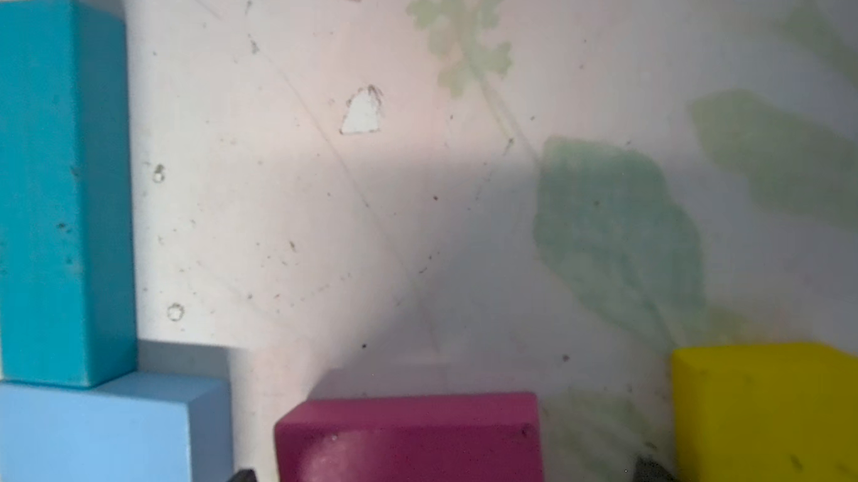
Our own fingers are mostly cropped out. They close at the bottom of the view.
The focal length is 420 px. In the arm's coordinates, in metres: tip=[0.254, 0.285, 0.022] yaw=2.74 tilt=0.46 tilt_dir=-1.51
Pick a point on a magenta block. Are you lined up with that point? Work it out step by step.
Magenta block: pixel (411, 474)
Where the gripper would land: (452, 479)
Gap right in the picture ≈ -0.007 m
Gap up in the picture ≈ 0.004 m
Picture right, in the arm's axes = (cos(yaw), sin(yaw)) = (cos(2.74), sin(2.74)) = (-0.920, 0.391)
Picture up, in the arm's axes = (-sin(yaw), cos(yaw)) = (-0.391, -0.920)
Move = gap right × picture right + gap up × picture up = -0.007 × (-0.920, 0.391) + 0.004 × (-0.391, -0.920) = (0.005, -0.006) m
Target = tip + move = (0.254, 0.285) + (0.005, -0.006) = (0.259, 0.279) m
Distance to move = √(0.005² + (-0.006)²) = 0.008 m
Lined up (within 0.02 m)? 0.008 < 0.02, so yes
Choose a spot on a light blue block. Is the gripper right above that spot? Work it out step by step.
Light blue block: pixel (95, 437)
Where the gripper would land: (452, 479)
Gap right in the picture ≈ -0.088 m
Gap up in the picture ≈ 0.004 m
Picture right, in the arm's axes = (cos(yaw), sin(yaw)) = (cos(2.74), sin(2.74)) = (-0.920, 0.391)
Picture up, in the arm's axes = (-sin(yaw), cos(yaw)) = (-0.391, -0.920)
Move = gap right × picture right + gap up × picture up = -0.088 × (-0.920, 0.391) + 0.004 × (-0.391, -0.920) = (0.079, -0.038) m
Target = tip + move = (0.254, 0.285) + (0.079, -0.038) = (0.333, 0.247) m
Distance to move = √(0.079² + (-0.038)²) = 0.088 m
Lined up (within 0.02 m)? 0.088 ≥ 0.02, so no
